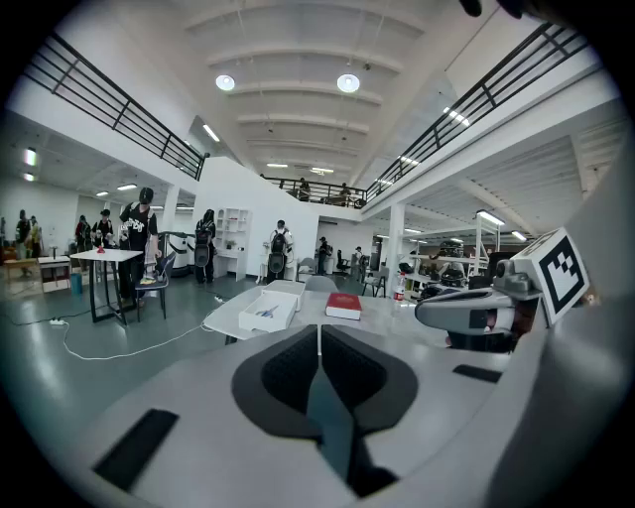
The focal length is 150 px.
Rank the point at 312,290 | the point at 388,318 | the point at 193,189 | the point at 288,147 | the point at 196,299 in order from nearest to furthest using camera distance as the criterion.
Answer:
the point at 388,318, the point at 312,290, the point at 196,299, the point at 193,189, the point at 288,147

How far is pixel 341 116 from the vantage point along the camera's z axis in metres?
4.388

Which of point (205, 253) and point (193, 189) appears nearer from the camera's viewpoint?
point (205, 253)

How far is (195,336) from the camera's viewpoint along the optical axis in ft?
3.883

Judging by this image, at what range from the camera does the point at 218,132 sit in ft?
13.078

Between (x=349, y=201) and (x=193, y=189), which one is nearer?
(x=193, y=189)

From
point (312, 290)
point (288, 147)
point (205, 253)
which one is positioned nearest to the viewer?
point (312, 290)

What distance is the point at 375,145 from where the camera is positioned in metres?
4.670

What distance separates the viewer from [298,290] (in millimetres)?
768

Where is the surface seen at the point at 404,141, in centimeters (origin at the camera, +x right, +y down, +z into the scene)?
(306.8, -400.7, 416.4)

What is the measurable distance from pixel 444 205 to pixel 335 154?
5.384 m

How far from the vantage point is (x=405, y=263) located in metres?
3.065

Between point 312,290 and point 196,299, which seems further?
point 196,299

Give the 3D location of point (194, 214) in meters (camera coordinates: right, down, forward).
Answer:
(-3.584, -1.144, 3.600)

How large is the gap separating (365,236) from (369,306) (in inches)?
220.41

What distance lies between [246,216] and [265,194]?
78.5 cm

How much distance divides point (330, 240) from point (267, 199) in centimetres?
300.4

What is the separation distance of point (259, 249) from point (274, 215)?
0.993 metres

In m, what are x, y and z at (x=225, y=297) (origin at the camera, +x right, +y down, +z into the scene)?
(-1.612, 0.758, 2.340)

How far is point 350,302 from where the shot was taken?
76.7 centimetres

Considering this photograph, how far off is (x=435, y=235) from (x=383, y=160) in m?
4.949

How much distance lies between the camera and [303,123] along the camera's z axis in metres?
4.830

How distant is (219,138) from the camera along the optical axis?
4.224 metres
